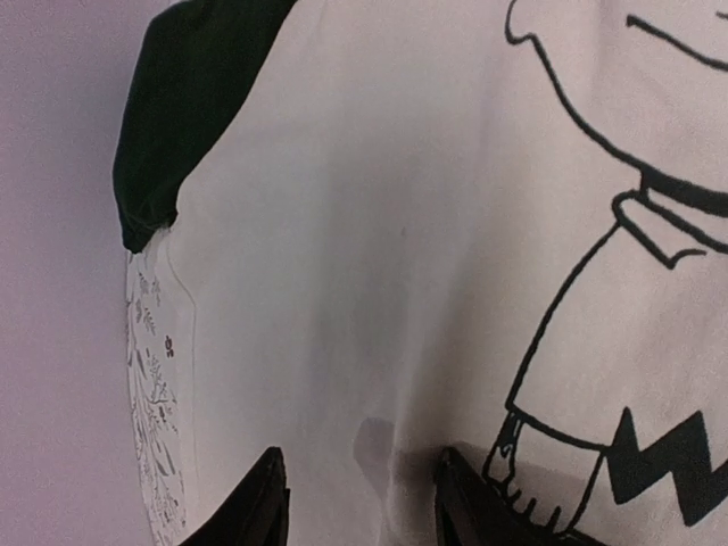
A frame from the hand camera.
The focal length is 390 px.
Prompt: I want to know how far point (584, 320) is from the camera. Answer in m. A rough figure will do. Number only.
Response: 0.07

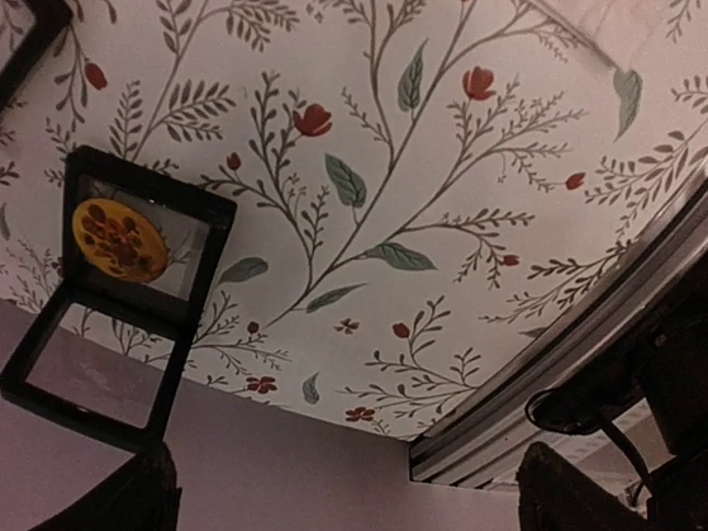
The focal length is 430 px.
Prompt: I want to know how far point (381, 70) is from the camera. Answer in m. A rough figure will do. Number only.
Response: 0.13

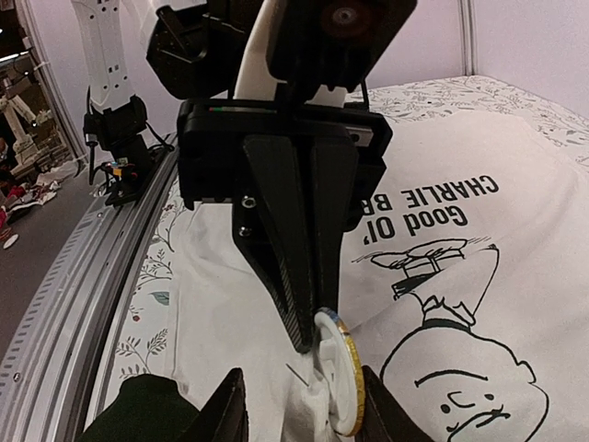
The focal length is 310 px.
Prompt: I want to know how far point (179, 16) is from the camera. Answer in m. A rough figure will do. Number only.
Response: 0.19

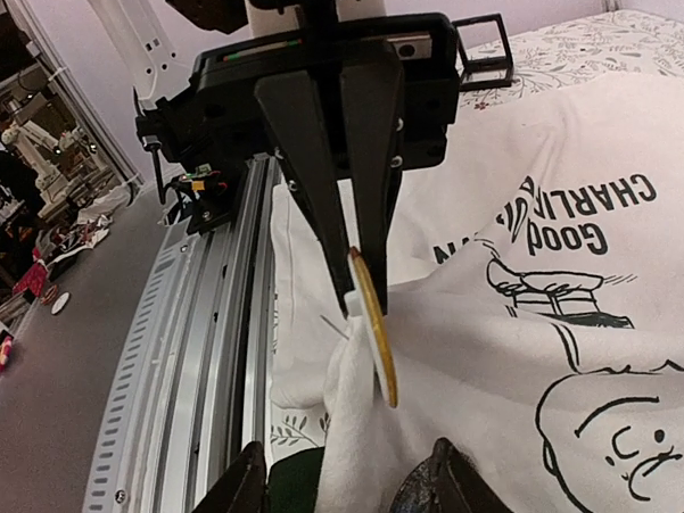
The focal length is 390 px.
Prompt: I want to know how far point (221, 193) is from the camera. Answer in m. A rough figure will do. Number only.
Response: 0.46

